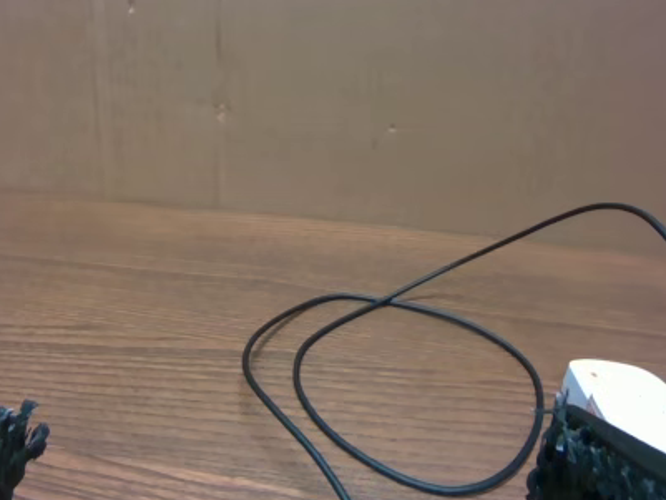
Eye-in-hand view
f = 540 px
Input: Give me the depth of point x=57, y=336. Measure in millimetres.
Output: 398
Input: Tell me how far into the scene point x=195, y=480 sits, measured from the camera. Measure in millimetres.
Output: 300
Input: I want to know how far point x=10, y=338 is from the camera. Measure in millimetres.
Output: 391
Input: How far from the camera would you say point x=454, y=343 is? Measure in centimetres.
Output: 43.6
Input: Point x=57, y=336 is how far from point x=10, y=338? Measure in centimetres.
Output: 3.4
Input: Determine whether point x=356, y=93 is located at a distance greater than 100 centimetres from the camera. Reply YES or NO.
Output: NO.
